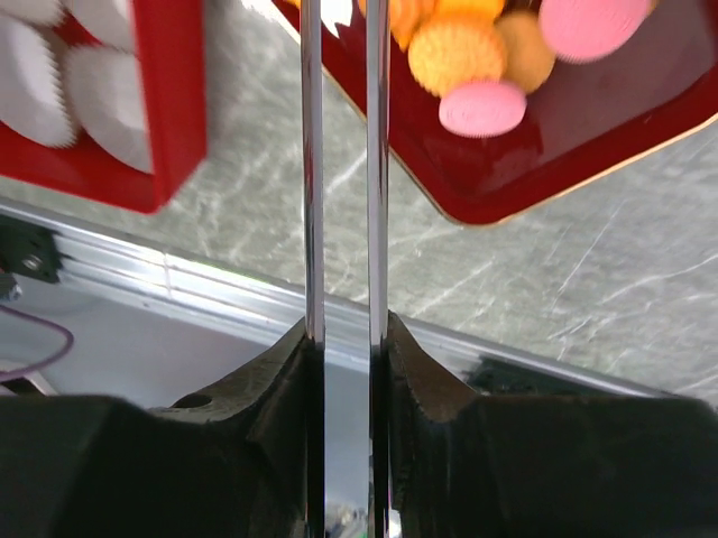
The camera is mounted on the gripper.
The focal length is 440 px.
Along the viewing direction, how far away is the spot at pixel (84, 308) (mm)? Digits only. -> 458
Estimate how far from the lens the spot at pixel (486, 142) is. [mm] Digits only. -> 266
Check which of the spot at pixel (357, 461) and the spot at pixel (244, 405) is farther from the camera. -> spot at pixel (357, 461)
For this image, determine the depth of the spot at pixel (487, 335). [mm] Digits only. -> 389
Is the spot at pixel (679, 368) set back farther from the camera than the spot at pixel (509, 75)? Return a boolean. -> True
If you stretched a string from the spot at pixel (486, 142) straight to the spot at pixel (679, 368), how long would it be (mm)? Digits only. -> 282
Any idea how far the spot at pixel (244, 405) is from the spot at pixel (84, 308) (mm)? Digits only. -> 477
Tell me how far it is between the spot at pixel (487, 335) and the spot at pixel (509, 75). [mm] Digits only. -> 235
